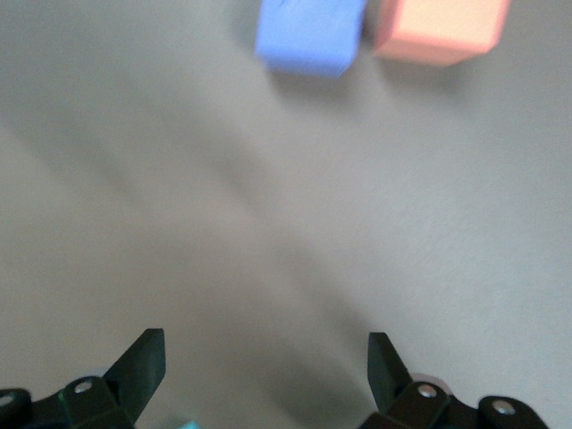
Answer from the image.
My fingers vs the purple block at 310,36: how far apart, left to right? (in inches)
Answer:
0.9 inches to the right
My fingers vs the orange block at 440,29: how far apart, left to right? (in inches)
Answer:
3.9 inches to the right
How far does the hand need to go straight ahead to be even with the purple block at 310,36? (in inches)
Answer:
2.2 inches
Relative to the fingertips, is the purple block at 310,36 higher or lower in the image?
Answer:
higher
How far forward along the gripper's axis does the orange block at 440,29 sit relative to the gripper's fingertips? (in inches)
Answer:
2.1 inches
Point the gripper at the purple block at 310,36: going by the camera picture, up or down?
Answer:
up
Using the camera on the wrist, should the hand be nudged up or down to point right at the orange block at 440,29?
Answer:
up
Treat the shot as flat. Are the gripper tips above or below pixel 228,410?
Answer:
above
